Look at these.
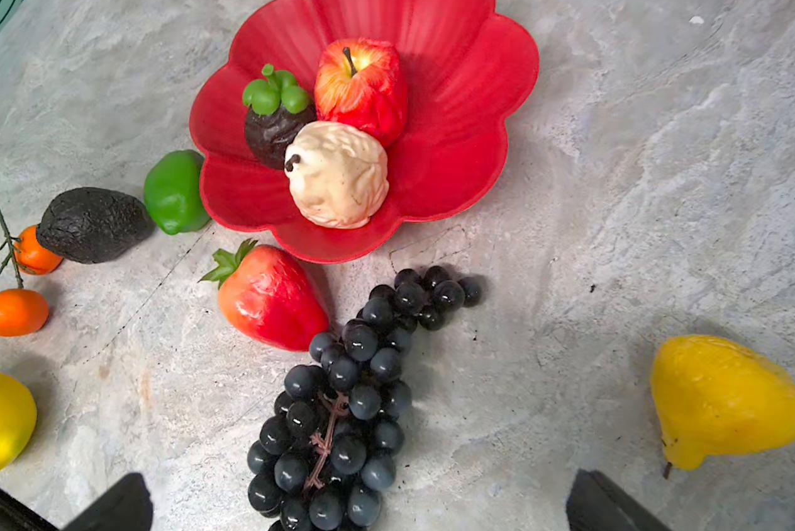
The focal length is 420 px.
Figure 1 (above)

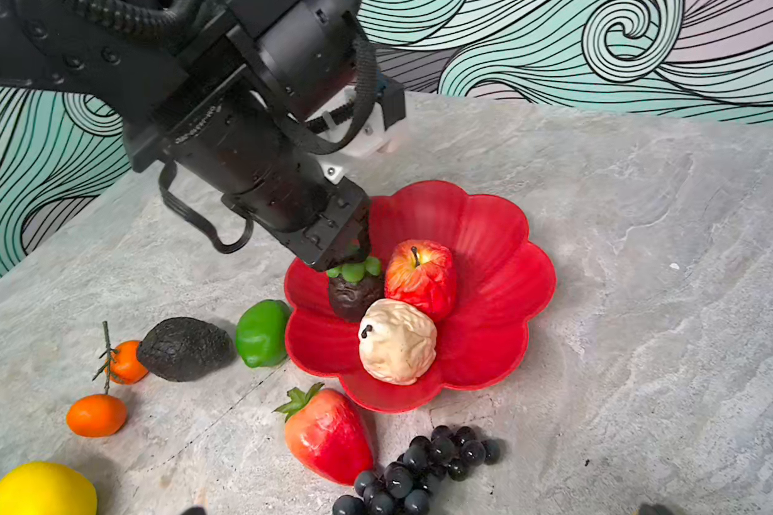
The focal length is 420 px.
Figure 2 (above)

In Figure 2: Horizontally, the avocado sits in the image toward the left.
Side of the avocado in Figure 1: left.
